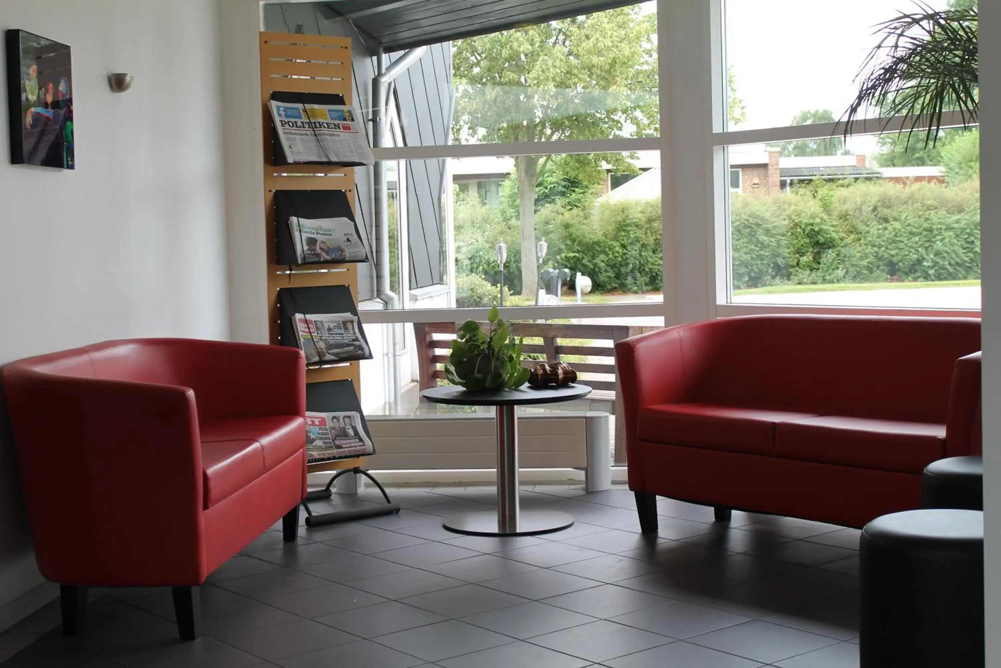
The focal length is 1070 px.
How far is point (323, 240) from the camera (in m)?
5.012
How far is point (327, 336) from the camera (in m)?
5.035
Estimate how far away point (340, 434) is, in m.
5.016
